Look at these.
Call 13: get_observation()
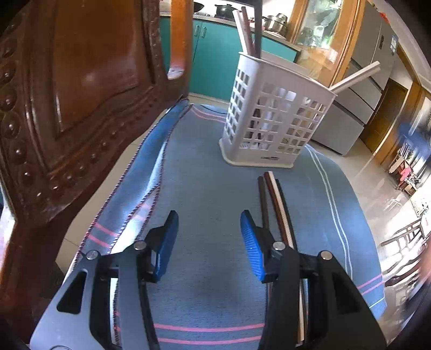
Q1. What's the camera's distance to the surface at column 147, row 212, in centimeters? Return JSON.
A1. {"result_cm": 15.7}

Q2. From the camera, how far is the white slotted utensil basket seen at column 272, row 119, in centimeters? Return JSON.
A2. {"result_cm": 19.4}

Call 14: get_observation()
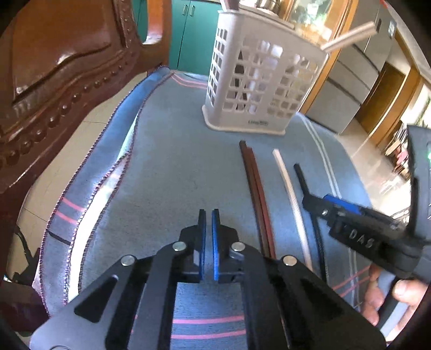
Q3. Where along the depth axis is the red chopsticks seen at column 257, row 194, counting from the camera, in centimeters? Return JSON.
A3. {"result_cm": 16.3}

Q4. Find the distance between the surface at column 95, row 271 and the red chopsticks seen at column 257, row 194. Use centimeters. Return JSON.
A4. {"result_cm": 16.2}

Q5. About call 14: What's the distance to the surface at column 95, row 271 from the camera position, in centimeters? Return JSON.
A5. {"result_cm": 8.3}

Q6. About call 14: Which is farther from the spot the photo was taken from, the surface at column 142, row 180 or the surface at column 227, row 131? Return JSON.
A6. {"result": "surface at column 227, row 131"}

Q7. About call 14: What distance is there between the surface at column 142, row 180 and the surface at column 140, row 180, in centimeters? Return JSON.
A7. {"result_cm": 0.2}

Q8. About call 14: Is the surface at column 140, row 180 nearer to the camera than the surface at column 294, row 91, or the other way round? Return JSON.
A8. {"result": "surface at column 140, row 180"}

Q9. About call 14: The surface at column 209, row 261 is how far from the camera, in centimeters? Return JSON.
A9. {"result_cm": 11.6}

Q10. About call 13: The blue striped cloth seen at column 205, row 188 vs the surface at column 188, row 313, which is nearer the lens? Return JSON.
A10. {"result": "surface at column 188, row 313"}

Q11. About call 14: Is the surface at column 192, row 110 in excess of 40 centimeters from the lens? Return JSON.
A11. {"result": false}

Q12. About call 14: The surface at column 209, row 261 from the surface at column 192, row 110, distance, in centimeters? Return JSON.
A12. {"result_cm": 19.7}

